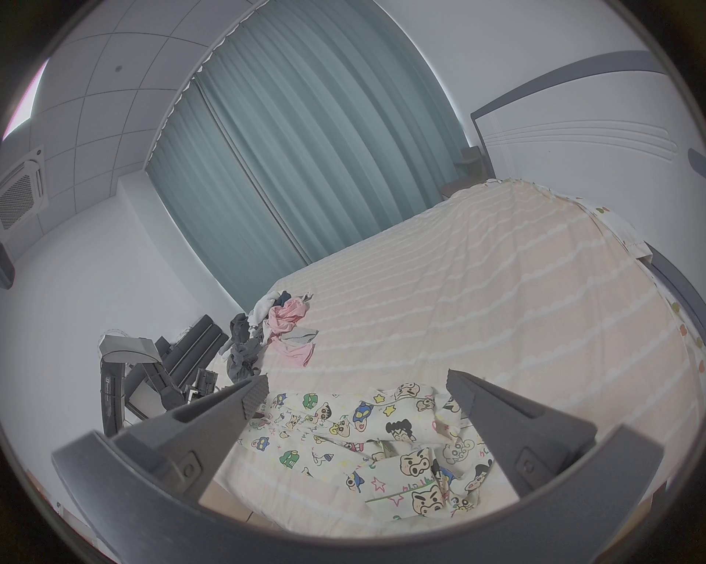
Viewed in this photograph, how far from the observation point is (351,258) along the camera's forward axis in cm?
117.5

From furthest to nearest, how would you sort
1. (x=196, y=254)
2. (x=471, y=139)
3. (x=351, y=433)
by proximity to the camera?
(x=196, y=254) > (x=471, y=139) > (x=351, y=433)

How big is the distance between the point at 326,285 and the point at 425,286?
1.912 ft

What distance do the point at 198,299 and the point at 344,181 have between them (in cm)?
241.7

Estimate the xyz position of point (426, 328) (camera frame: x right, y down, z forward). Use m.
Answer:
(0.177, 0.110, 0.433)

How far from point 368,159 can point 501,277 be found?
1.343m

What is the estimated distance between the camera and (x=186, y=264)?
2.121 meters

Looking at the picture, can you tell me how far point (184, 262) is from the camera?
2.096m

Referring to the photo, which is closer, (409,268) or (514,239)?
(514,239)

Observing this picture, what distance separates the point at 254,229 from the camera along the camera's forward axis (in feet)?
6.052

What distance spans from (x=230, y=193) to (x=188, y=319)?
176.5cm

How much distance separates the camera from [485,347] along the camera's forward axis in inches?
11.79

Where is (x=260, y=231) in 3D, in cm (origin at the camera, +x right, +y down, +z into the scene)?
(-97.1, -53.0, 184.5)

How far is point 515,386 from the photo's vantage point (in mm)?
210

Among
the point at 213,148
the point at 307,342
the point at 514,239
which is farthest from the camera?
the point at 213,148

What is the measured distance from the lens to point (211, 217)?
73.12 inches

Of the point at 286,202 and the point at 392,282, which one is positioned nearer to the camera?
the point at 392,282

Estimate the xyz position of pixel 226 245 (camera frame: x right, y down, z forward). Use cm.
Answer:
(-154.6, -44.6, 204.7)

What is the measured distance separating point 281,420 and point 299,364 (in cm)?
18.7

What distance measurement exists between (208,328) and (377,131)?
2.952 metres

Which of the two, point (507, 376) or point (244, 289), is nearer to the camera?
point (507, 376)

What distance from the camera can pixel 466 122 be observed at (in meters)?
0.906

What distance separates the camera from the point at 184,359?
172.5cm
